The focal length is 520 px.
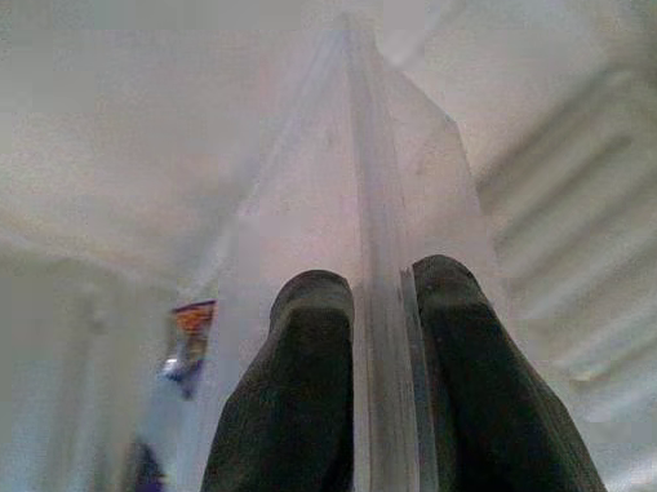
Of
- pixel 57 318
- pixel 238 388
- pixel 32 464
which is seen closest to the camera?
pixel 238 388

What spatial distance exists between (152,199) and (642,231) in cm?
27.8

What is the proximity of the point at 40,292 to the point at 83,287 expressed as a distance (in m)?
0.025

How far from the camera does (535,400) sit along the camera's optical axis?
63 millimetres

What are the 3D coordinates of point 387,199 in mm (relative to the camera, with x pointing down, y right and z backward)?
(-9, 12, -105)

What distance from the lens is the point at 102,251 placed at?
1.122 ft

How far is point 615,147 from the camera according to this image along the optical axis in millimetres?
300

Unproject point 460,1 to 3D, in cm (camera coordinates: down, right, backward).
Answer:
(-12.4, 6.7, -26.4)

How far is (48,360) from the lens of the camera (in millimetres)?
295

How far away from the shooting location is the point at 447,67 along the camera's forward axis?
0.944 ft

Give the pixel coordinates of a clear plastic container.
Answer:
(360, 167)

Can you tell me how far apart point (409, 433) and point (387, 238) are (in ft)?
0.126

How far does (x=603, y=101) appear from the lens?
0.315 meters

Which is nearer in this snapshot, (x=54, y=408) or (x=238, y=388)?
(x=238, y=388)

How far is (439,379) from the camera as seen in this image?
0.070 meters

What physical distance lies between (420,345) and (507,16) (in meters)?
0.252

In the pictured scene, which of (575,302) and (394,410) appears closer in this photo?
(394,410)

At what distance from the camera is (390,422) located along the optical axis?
7.3 centimetres
